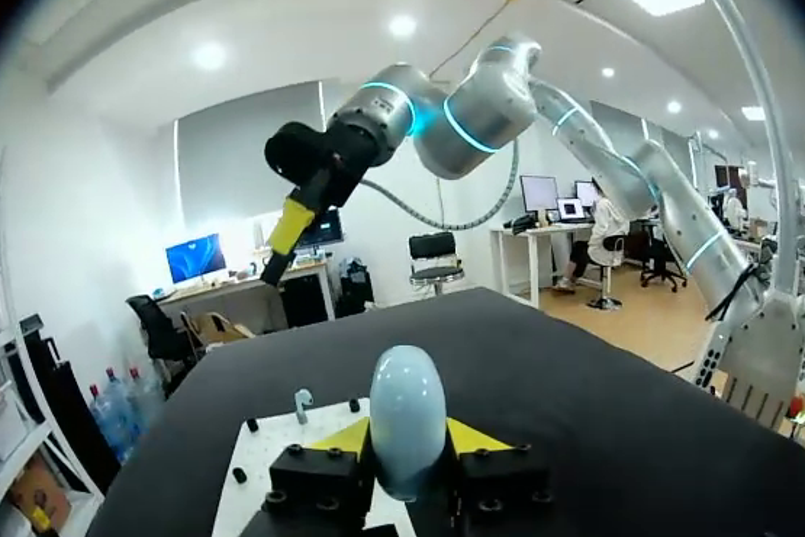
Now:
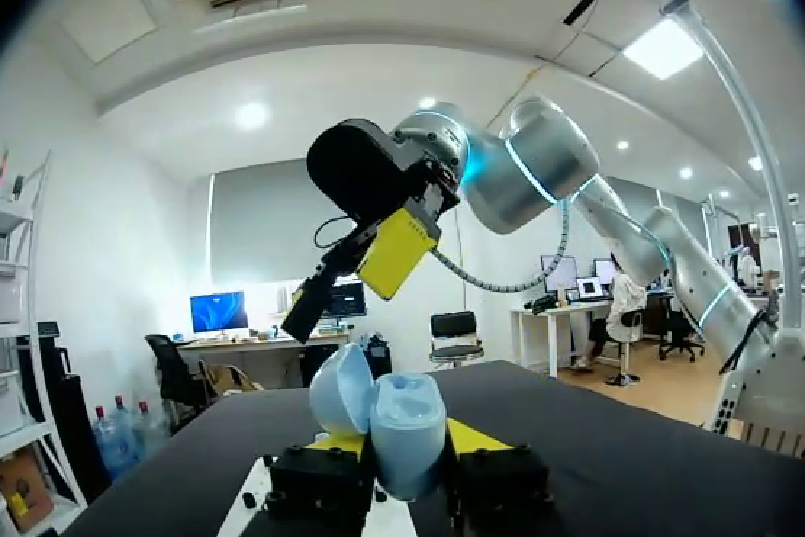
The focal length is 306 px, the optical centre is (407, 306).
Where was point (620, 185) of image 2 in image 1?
[604, 111]
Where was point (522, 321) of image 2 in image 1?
[503, 240]
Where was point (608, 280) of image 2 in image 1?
[589, 203]
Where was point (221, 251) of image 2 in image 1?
[192, 195]
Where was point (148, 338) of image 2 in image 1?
[129, 301]
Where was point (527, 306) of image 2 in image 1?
[507, 226]
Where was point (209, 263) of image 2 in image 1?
[181, 209]
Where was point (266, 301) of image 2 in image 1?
[242, 238]
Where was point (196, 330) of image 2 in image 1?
[175, 280]
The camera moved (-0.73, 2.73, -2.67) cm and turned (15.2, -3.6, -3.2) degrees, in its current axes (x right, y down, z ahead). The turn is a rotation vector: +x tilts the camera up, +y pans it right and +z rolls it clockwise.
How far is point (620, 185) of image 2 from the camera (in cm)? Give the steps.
In image 1: (604, 111)
Lens distortion: too large to triangulate
Depth by eye ~ 301.2 cm
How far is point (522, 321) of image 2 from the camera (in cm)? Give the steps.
In image 1: (503, 240)
Lens distortion: small
Without the rotation = (503, 240) rotated by (-15.2, 3.6, 3.2) degrees = (524, 328)
Disparity in y = 328 - 321 = 7 px, too small to triangulate
Depth by eye ~ 266.3 cm
